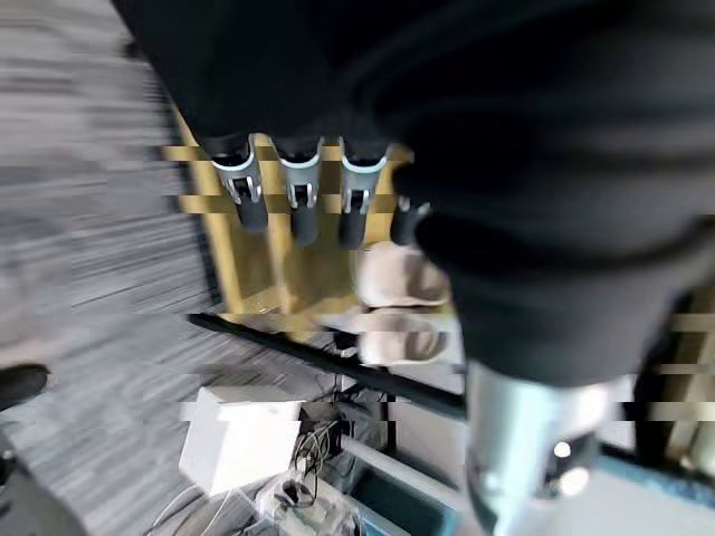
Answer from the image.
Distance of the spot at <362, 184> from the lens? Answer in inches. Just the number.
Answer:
5.6
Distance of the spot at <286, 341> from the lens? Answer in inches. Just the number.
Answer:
25.1
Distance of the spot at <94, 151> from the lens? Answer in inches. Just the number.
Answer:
24.3
